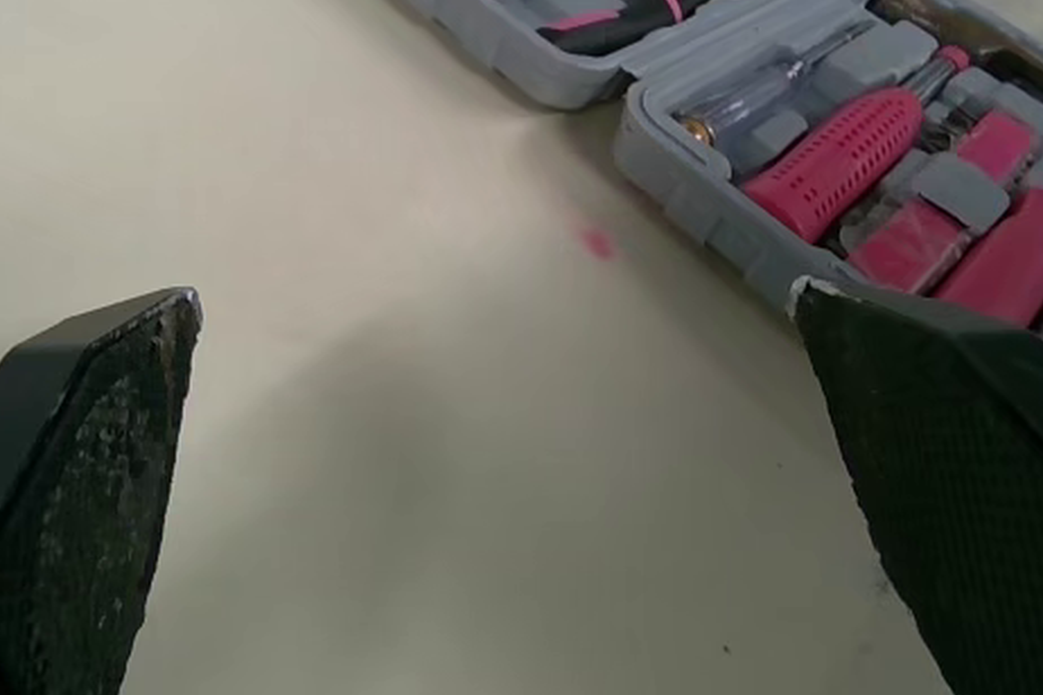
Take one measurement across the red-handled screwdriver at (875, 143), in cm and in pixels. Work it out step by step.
Actual size: about 2.1 cm
Edges: (841, 108), (894, 163)
Size in pixels = sqrt((894 - 841)^2 + (163 - 108)^2) = 76 px
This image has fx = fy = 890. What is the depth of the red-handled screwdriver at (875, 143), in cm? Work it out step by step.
Distance = focal length * actual size / size in pixels = 890 * 2.1 / 76 = 24.6 cm
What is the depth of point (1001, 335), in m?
0.074
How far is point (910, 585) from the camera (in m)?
0.081
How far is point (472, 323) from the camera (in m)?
0.193
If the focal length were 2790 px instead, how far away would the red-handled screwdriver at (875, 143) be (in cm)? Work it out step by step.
Distance = focal length * actual size / size in pixels = 2790 * 2.1 / 76 = 77.1 cm
